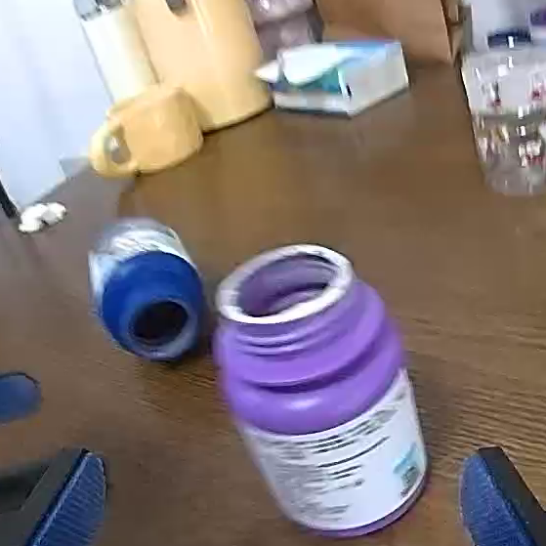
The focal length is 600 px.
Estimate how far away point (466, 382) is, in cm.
26.4
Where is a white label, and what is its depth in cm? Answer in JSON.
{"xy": [353, 474], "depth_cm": 19.2}
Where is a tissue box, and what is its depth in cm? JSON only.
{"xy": [348, 77], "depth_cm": 59.7}
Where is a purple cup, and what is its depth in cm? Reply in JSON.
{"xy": [315, 386], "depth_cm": 17.8}
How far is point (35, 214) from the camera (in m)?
0.64
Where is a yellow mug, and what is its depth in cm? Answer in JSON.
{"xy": [152, 130], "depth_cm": 63.5}
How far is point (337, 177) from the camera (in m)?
0.49
